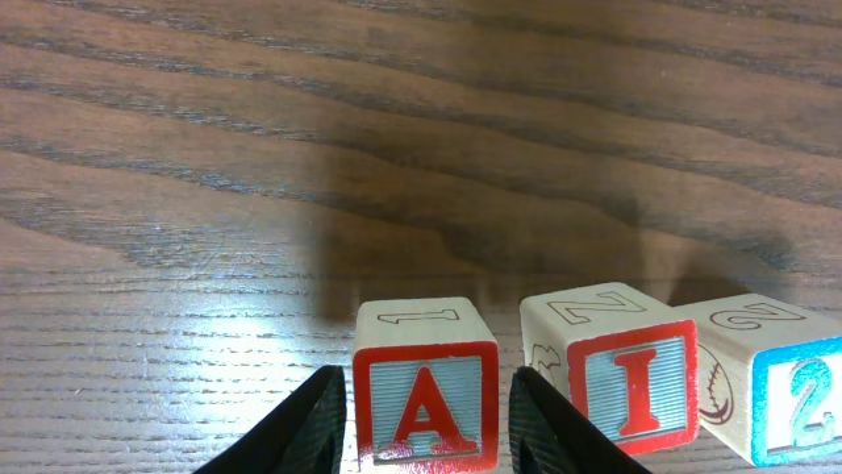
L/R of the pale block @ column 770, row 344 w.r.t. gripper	Right.
